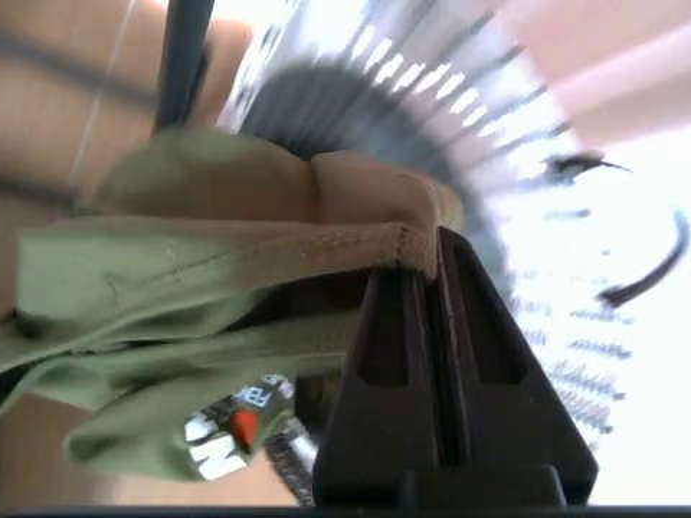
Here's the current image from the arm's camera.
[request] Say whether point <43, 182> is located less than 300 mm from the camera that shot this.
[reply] No.
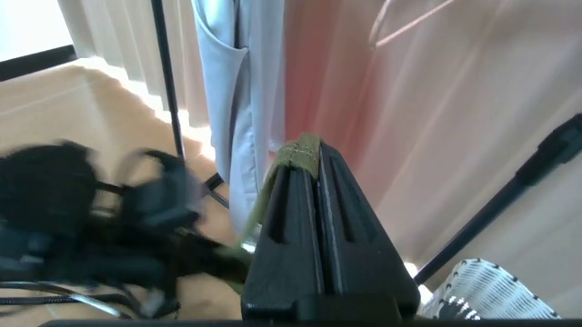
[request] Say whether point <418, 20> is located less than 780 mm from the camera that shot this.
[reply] Yes.
